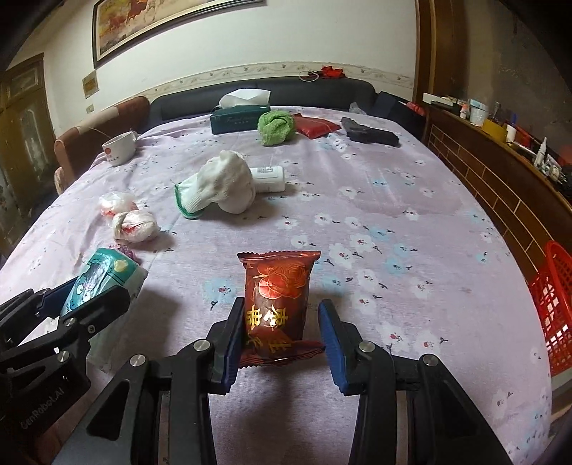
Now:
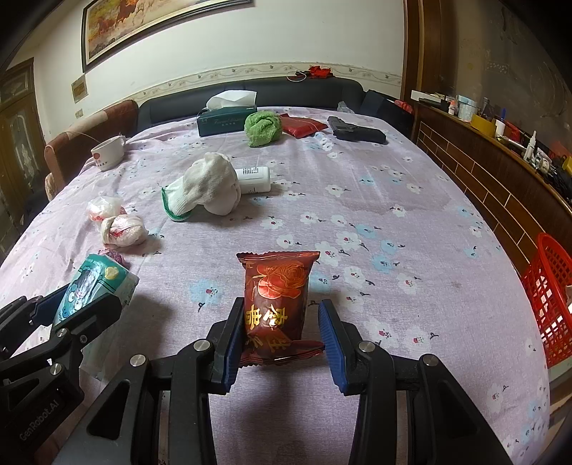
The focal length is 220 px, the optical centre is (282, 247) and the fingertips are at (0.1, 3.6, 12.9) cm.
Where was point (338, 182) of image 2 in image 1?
[352, 184]
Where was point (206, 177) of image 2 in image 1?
[221, 175]
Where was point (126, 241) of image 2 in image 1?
[138, 237]
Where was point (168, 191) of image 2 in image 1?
[181, 188]
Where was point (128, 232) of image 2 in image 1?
[140, 228]
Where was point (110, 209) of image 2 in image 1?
[121, 204]
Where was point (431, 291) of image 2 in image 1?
[442, 296]
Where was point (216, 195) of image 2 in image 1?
[230, 193]
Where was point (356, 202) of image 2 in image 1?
[369, 204]
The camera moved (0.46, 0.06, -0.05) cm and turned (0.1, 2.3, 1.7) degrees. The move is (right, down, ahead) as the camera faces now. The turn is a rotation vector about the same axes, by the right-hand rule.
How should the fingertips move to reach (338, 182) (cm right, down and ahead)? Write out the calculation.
In image 1: (352, 184)
Lens distortion: small
Without the rotation = (352, 184) rotated by (-0.1, -2.3, -1.7) degrees = (341, 183)
Shift in x = 341 - 338 = 3 px, too small to triangulate
Estimated depth ~ 27.3 cm
Right of the camera ~ 7.4 cm
Down from the camera ~ -8.4 cm
From the fingertips = (right, down, depth) - fingertips = (7.4, -8.4, 27.3) - (0.1, 3.6, 12.9) = (7.3, -12.0, 14.4) cm
If I closed now, would that point be between the fingertips? no
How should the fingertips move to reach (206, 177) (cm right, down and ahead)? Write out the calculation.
In image 1: (221, 175)
Lens distortion: small
Without the rotation = (221, 175) rotated by (-0.1, -2.3, -1.7) degrees = (209, 177)
Shift in x = 209 - 206 = 3 px, too small to triangulate
Estimated depth ~ 18.2 cm
Right of the camera ~ -6.8 cm
Down from the camera ~ -6.2 cm
From the fingertips = (right, down, depth) - fingertips = (-6.8, -6.2, 18.2) - (0.1, 3.6, 12.9) = (-6.9, -9.8, 5.3) cm
If I closed now, would that point be between the fingertips? no
